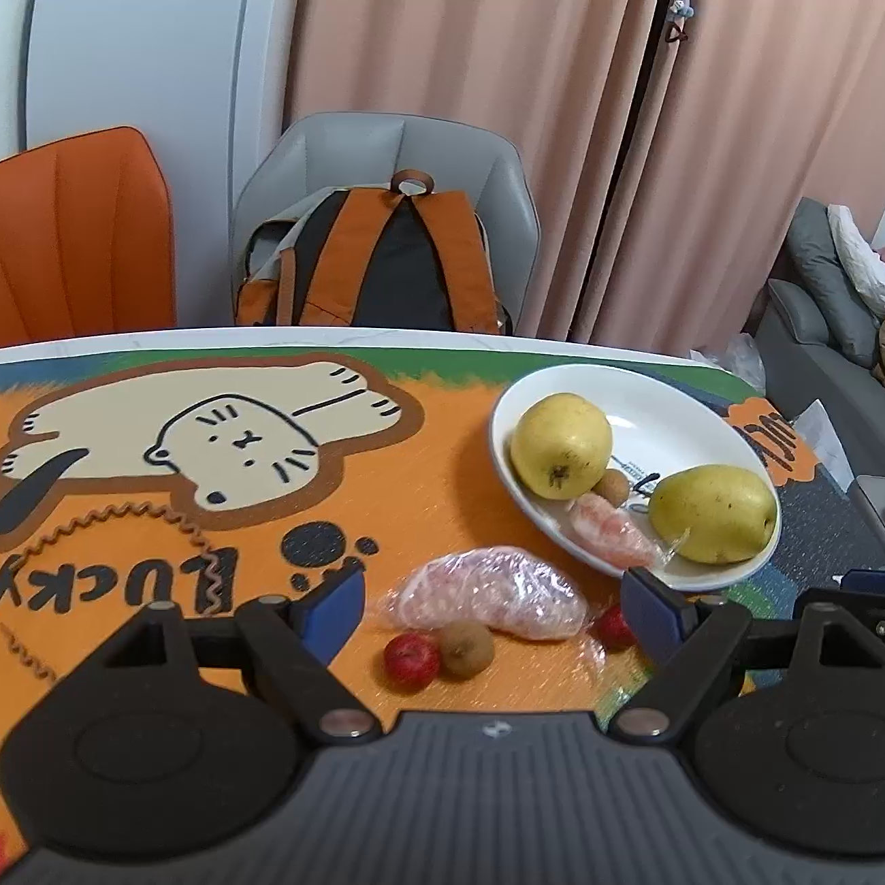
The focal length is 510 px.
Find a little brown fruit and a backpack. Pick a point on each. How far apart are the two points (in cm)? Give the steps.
Little brown fruit: pixel (466, 647), depth ≈ 21.7 cm
Backpack: pixel (390, 267), depth ≈ 63.1 cm
Difference across the image ≈ 35.8 cm
Depth difference = 63.1 − 21.7 = 41.4 cm
Distance = √(difference across the image² + depth difference²) = √(35.8² + 41.4²) = 54.7 cm
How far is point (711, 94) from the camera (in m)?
1.197
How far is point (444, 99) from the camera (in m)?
1.145
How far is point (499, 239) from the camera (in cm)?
71.2
